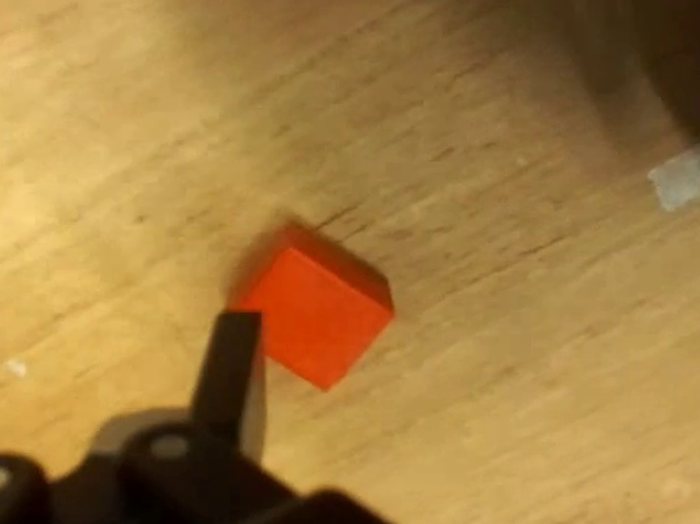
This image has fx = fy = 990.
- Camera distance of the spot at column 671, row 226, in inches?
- ~9.9 in
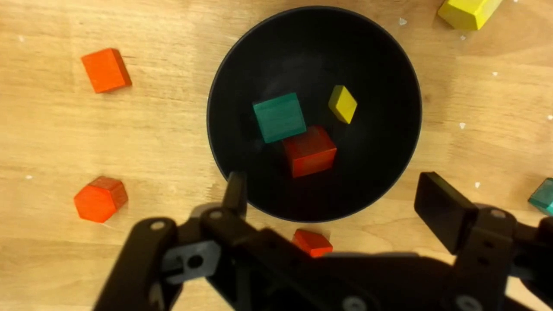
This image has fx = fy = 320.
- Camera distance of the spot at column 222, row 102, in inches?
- ~10.4 in
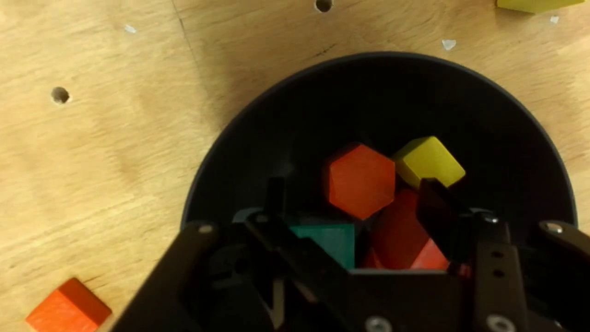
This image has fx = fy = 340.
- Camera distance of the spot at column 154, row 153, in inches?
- ~7.9 in
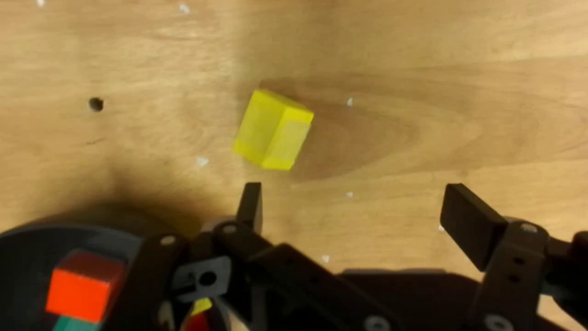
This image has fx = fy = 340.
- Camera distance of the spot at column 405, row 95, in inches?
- ~9.2 in
